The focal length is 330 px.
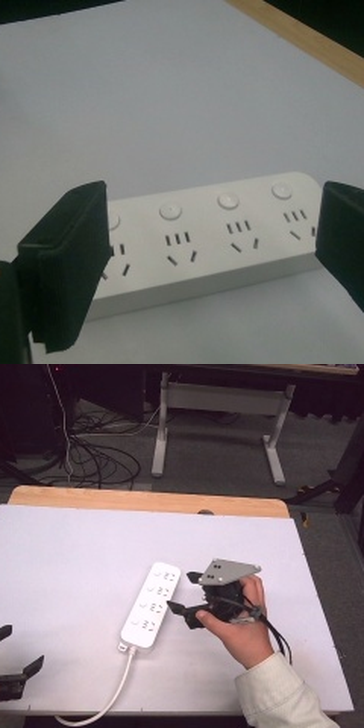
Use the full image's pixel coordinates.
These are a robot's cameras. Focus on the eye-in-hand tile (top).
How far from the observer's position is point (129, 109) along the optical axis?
34.4 cm

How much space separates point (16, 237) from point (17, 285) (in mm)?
204

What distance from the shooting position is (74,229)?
0.074 meters

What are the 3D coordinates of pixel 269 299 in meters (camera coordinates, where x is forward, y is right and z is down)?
(0.225, 0.059, 0.080)

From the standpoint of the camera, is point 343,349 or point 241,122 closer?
point 343,349

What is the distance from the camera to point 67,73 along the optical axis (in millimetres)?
379

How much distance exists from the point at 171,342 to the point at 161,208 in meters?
0.084

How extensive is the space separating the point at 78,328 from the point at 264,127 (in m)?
0.297

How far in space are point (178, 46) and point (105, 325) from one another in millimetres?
354

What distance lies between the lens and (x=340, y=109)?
0.363 m

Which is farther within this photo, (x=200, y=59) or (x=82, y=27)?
(x=82, y=27)

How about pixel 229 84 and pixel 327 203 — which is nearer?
pixel 327 203

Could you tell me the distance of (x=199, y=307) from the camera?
218mm

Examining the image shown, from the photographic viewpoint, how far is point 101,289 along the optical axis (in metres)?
0.188

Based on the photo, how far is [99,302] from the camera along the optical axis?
0.190m

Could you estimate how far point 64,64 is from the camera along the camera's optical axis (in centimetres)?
39.1

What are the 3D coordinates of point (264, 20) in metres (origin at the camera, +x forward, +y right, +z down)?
(0.496, 0.124, -0.244)
